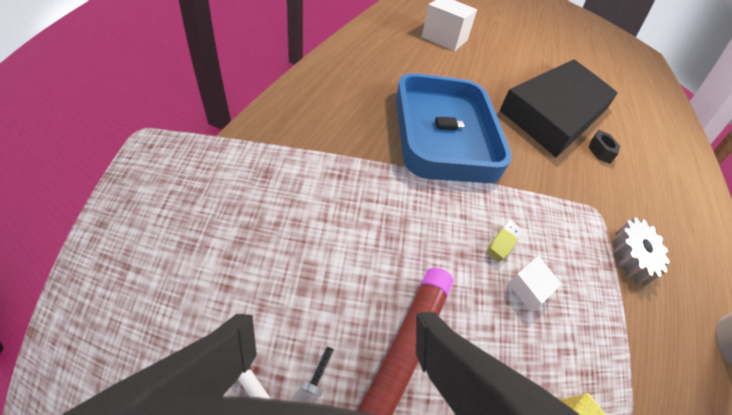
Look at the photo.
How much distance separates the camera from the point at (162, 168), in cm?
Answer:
About 24.9cm from the camera.
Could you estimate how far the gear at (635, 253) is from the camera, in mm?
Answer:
That's 225mm.
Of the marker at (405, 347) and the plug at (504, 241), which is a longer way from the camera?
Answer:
Farther: the plug
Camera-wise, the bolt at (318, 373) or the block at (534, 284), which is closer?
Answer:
The bolt is closer to the camera.
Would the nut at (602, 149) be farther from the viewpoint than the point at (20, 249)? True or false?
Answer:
False
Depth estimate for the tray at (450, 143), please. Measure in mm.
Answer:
I'd say 290mm.
